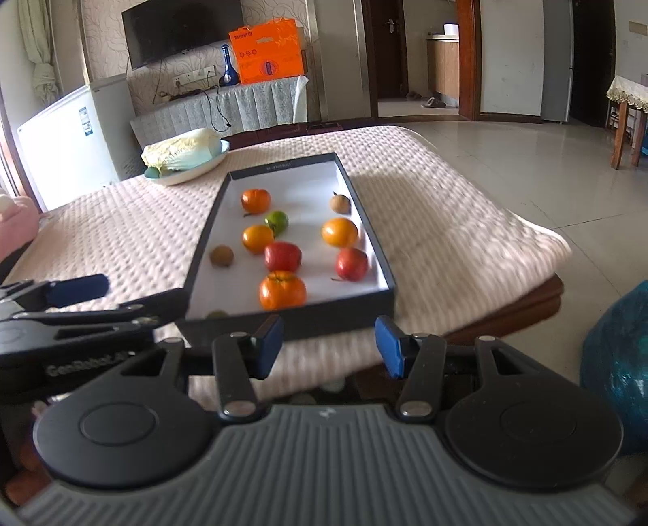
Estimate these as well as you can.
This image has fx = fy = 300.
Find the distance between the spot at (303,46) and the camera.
around 177.6 centimeters

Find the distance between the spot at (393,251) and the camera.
around 31.0 centimeters

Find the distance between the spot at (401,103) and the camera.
around 292.6 centimeters

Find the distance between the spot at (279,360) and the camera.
around 21.5 centimeters

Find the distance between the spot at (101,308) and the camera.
around 28.7 centimeters

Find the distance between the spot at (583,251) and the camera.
around 92.1 centimeters

